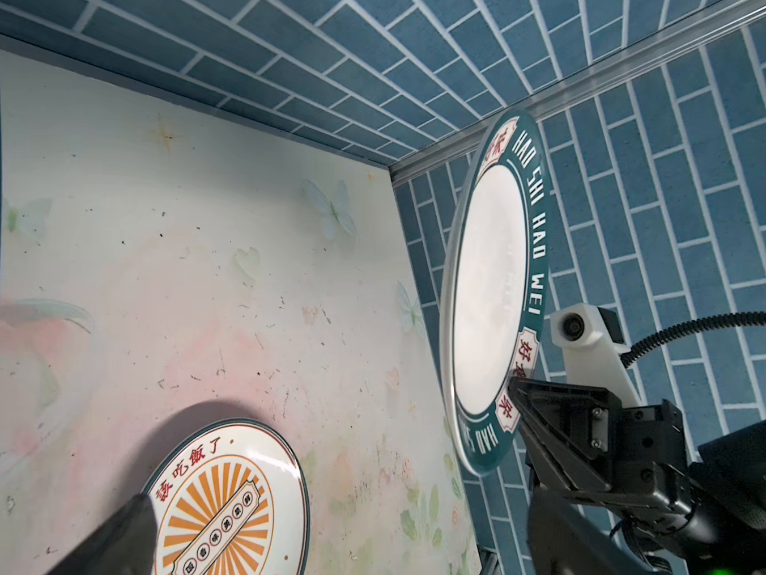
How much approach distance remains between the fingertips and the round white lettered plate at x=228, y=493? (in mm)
163 millimetres
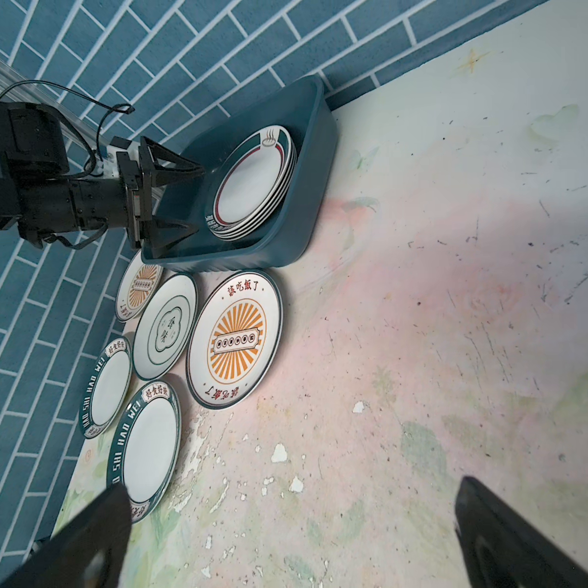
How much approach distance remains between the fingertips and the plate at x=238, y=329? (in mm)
338 millimetres
